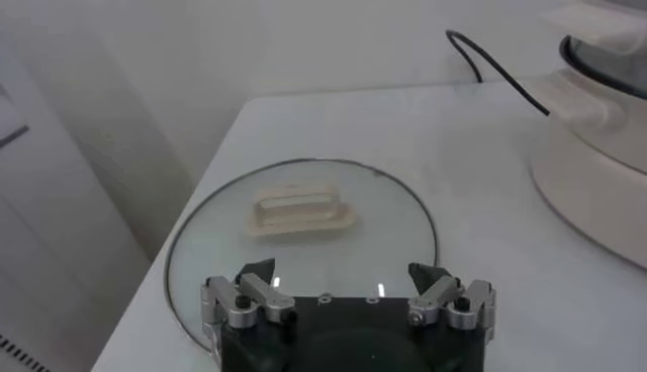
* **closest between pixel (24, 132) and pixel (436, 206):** pixel (436, 206)
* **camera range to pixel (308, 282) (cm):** 31.3
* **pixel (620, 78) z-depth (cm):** 26.0
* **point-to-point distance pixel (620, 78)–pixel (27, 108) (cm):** 73.0
